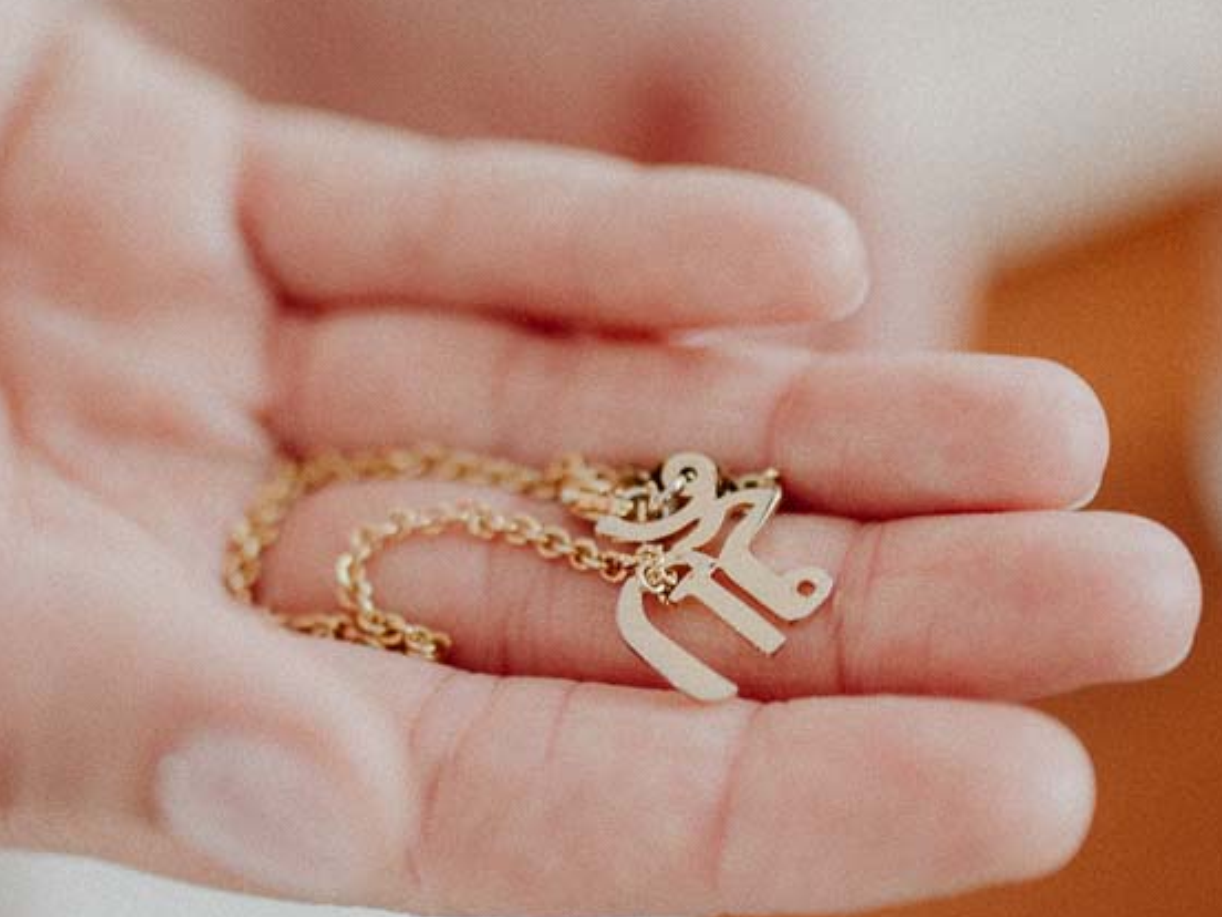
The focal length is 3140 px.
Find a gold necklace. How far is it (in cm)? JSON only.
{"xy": [614, 548], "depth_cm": 26.8}
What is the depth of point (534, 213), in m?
0.274
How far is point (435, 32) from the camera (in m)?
0.372
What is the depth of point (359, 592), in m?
0.271
